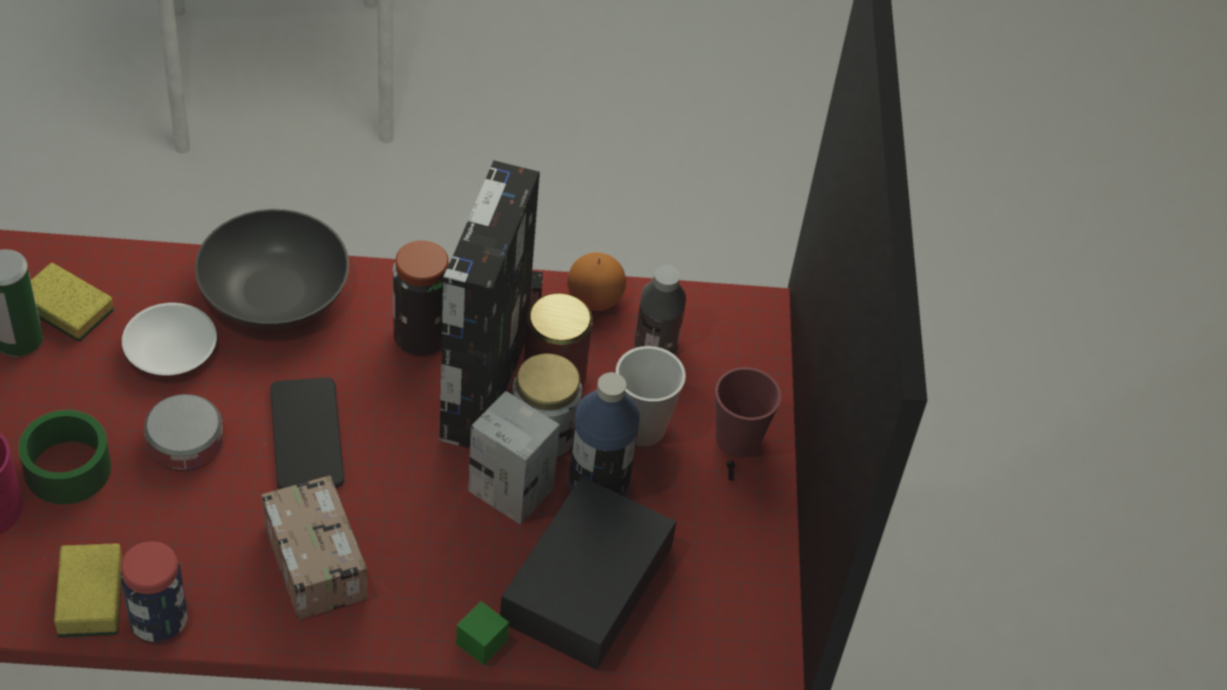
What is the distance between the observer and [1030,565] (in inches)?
131.37

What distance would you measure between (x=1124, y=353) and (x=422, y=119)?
138.4cm

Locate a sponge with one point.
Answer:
[88,590]

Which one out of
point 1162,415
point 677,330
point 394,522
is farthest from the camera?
point 1162,415

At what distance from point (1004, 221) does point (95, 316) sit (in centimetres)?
201.6

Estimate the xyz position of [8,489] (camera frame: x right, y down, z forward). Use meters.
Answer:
(-0.639, 0.153, 2.130)

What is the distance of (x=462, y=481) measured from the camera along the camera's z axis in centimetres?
225.7

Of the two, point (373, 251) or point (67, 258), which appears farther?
point (373, 251)

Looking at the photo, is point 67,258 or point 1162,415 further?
point 1162,415

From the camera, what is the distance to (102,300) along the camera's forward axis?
234.5cm

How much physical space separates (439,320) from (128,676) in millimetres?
1067

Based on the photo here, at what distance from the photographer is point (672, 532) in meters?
2.191

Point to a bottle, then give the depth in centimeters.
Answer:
(661,311), 232.0 centimeters

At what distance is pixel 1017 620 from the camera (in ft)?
10.718

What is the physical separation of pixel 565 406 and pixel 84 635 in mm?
563

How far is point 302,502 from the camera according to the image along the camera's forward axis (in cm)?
214.8

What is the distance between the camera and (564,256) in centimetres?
368.0

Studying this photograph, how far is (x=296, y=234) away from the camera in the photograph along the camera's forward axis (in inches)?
95.82

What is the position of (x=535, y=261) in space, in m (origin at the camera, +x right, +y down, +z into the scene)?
(-0.141, -0.152, 3.668)
